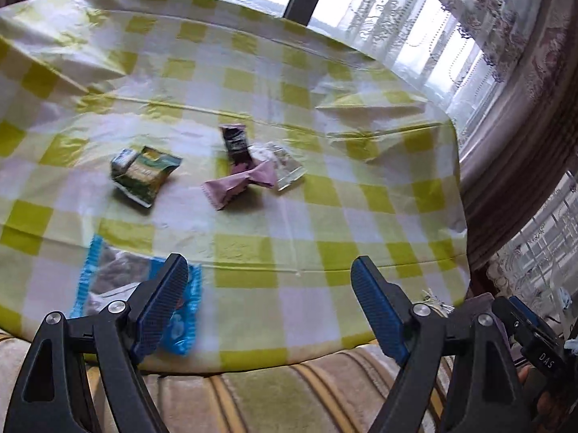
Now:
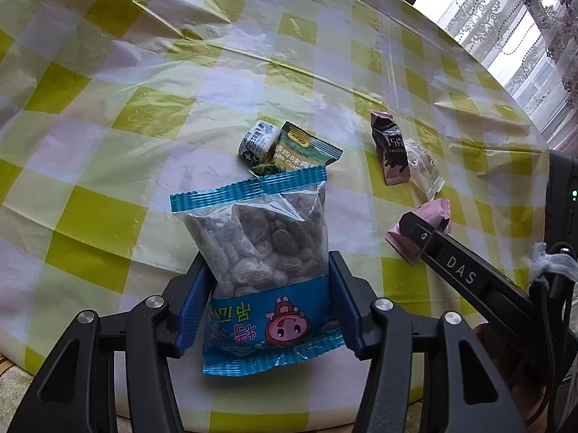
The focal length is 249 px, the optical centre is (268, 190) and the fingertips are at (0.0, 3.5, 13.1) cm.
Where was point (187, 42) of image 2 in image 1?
[91, 97]
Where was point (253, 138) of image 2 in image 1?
[117, 159]
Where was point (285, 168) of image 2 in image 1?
[133, 175]
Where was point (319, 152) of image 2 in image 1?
[164, 163]
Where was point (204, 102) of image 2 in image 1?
[95, 140]
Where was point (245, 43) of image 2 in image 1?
[133, 90]
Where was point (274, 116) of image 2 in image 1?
[141, 144]
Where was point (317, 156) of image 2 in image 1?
[160, 165]
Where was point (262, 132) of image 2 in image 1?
[124, 155]
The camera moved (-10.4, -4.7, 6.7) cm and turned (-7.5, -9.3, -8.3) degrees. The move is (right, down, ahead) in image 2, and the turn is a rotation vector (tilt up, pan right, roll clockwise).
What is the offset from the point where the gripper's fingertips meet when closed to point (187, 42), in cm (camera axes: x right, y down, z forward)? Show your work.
Same point in image 1: (91, 97)
Lens distortion: too large to triangulate
Depth by eye ≈ 23.9 cm
Right of the camera ≈ -9.3 cm
Down from the camera ≈ -17.1 cm
From the fingertips = (right, down, depth) - fingertips = (-9.3, -17.1, 23.9) - (0.0, 3.5, 13.1) = (-9.3, -20.6, 10.8) cm
If I closed now, would that point be between the fingertips? no
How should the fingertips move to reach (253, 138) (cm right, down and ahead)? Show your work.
Same point in image 1: (117, 159)
Lens distortion: too large to triangulate
Depth by eye ≈ 17.7 cm
Right of the camera = (x - centre x) × depth / focal length = (253 - 268) × 17.7 / 249 = -1.1 cm
Down from the camera = (y - centre y) × depth / focal length = (138 - 190) × 17.7 / 249 = -3.7 cm
From the fingertips = (right, down, depth) - fingertips = (-1.1, -3.7, 17.7) - (0.0, 3.5, 13.1) = (-1.1, -7.2, 4.6) cm
If I closed now, would that point be between the fingertips? no
